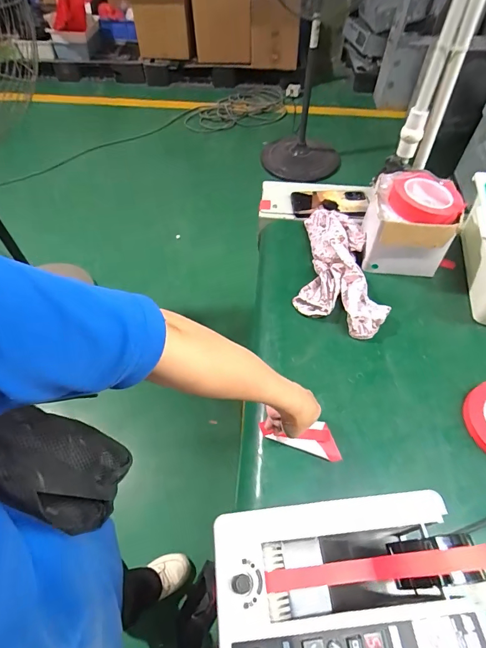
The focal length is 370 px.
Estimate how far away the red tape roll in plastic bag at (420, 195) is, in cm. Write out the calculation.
Edge pixels: (382, 198), (463, 200)
True span ≈ 13.9 cm
Span in pixels = √((463 − 382)² + (200 − 198)²) = 81 px
Distance from the camera = focal length × true span ÷ span in pixels = 370 × 13.9 ÷ 81 = 63.5 cm
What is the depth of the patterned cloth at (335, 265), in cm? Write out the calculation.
Edge pixels: (351, 218), (352, 337)
True span ≈ 21.5 cm
Span in pixels = √((352 − 351)² + (337 − 218)²) = 119 px
Distance from the camera = focal length × true span ÷ span in pixels = 370 × 21.5 ÷ 119 = 66.8 cm
